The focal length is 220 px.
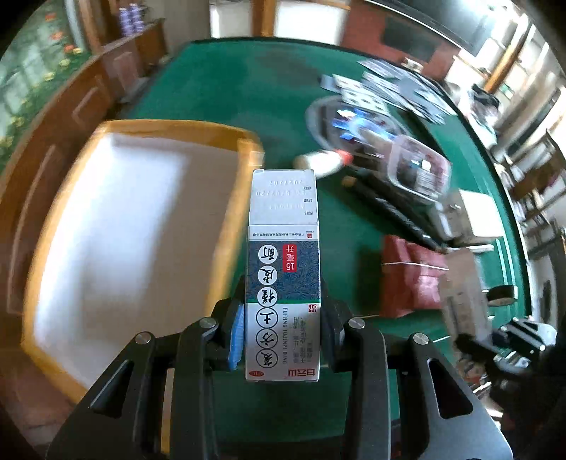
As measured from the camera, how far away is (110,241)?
0.624 feet

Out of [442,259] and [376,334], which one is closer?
[376,334]

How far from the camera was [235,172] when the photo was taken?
236mm

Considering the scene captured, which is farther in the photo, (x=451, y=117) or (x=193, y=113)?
(x=451, y=117)

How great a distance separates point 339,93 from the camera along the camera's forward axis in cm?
33.3

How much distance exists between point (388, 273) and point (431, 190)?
13.1 centimetres

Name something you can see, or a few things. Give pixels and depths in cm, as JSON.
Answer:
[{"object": "tray", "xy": [226, 226], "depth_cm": 16.8}]

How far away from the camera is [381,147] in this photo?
261 millimetres

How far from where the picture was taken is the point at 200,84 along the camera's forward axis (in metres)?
0.316

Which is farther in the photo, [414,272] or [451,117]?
[451,117]

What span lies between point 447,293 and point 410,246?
0.249ft

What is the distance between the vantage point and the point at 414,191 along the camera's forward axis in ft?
0.751

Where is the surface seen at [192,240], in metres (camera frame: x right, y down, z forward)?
(-0.087, 0.008, 0.203)

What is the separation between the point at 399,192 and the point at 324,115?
6.57 inches

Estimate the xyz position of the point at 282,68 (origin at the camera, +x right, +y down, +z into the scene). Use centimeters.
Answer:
(0.4, -33.6, 35.8)

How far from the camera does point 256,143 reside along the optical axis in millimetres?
263

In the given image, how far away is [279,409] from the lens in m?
0.151

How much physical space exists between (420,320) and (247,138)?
0.914 feet
